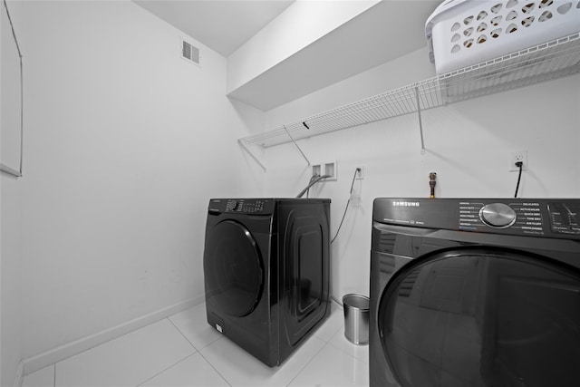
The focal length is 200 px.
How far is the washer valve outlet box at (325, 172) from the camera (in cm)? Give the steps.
Edges: (311, 171), (336, 171)
Actual size ≈ 21.7 cm
Size in the image = 336 − 311 = 25 px
Distance from the camera = focal length × actual size ÷ size in the image = 200 × 21.7 ÷ 25 = 173.6 cm
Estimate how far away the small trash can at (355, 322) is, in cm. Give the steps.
Edges: (354, 293), (356, 344)
Actual size ≈ 31.7 cm
Size in the image = √((356 − 354)² + (344 − 293)²) = 51 px
Distance from the camera = focal length × actual size ÷ size in the image = 200 × 31.7 ÷ 51 = 124.3 cm
